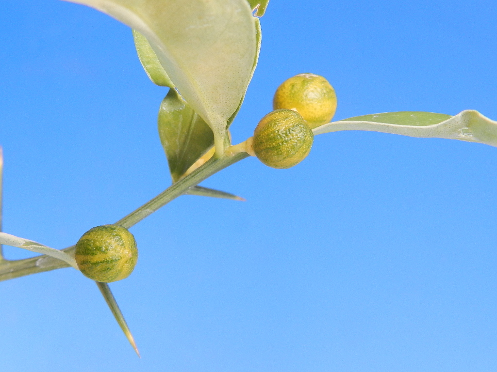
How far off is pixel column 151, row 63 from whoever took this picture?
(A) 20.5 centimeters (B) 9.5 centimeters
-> A
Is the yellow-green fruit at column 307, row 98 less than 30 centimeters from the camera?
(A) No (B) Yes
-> B
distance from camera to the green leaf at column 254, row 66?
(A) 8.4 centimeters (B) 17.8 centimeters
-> B
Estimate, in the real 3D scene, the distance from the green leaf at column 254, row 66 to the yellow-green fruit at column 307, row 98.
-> 2.2 centimeters.
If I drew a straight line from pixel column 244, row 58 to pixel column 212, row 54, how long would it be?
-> 0.7 centimeters.
